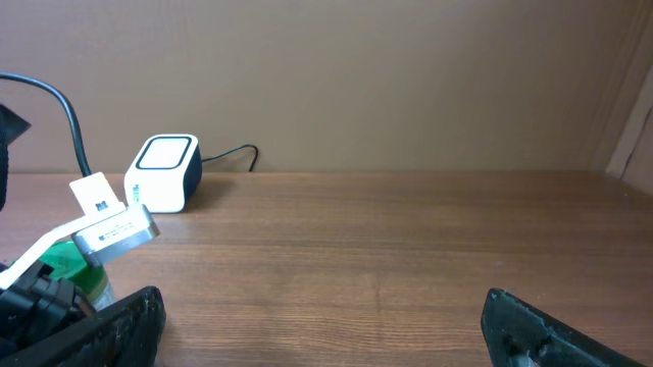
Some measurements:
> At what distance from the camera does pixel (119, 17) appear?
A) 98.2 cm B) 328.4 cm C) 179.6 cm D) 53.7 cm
D) 53.7 cm
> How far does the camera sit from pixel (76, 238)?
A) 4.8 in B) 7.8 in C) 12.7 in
B) 7.8 in
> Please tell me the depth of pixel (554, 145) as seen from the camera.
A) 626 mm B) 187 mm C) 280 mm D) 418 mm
A) 626 mm
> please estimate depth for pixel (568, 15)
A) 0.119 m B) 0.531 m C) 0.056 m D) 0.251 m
B) 0.531 m
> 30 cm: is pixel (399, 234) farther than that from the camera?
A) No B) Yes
B) Yes
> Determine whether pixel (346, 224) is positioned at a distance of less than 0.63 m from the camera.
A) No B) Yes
B) Yes
